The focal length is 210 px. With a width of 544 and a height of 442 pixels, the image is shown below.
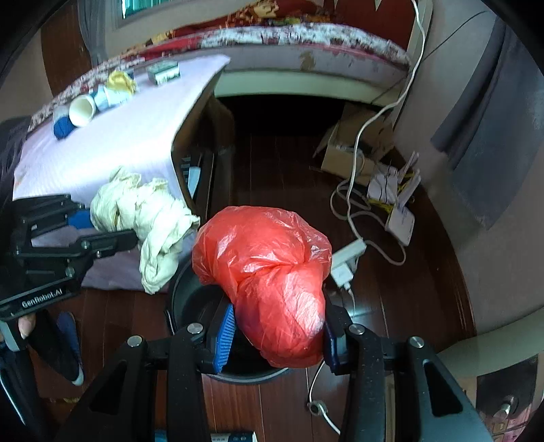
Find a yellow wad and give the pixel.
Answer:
(121, 82)

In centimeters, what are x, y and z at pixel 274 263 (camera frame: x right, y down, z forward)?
(0.0, 1.3, 9.5)

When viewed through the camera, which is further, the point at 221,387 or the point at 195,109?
the point at 221,387

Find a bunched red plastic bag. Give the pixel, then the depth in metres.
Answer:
(272, 279), 0.088 metres

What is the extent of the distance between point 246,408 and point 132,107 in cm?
66.2

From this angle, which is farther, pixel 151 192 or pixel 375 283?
pixel 375 283

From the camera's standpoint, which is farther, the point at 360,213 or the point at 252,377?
the point at 360,213

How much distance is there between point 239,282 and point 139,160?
0.168m

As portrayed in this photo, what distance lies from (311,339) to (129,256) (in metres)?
0.368

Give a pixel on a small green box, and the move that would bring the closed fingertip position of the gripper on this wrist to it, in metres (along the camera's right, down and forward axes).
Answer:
[165,73], offset (-0.218, -0.358, 0.152)

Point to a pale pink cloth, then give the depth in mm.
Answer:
[112,143], 177 mm

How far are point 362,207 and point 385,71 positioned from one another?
560mm

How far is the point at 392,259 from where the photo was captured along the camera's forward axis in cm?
59.3

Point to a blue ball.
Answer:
(63, 128)

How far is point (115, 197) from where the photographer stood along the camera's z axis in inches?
5.02

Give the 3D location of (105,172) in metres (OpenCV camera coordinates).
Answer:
(-0.182, -0.067, 0.165)

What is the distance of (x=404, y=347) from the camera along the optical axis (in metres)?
0.063

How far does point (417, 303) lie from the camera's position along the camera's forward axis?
519 mm

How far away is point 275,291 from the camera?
0.085 m

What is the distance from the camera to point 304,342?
0.079m

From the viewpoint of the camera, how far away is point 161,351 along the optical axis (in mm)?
65

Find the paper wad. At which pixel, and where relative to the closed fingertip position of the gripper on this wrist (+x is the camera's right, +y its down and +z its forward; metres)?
(146, 214), offset (-0.091, -0.051, -0.001)

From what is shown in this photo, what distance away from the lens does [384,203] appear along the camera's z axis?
26.06 inches
